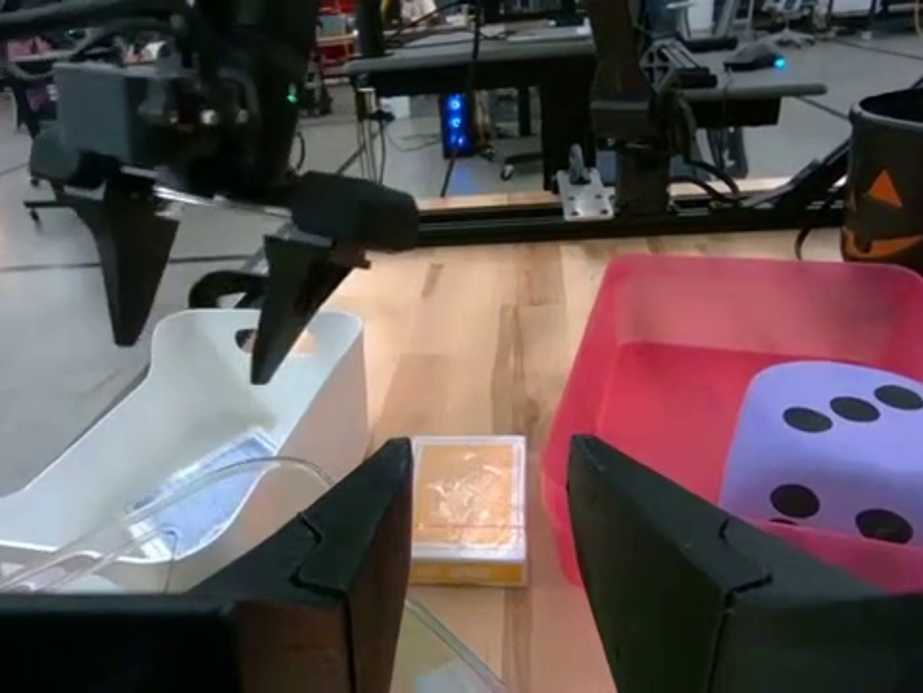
### Please estimate how far the lilac die lies ahead of the gripper tips along its pointing axis. (Unit: millimetres)
104 millimetres

### Is the lilac die on the gripper's right or left side?
Right

### What's the fingertip-to-target distance if the target is the orange box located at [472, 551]? (Unit: millimetres)
193 millimetres

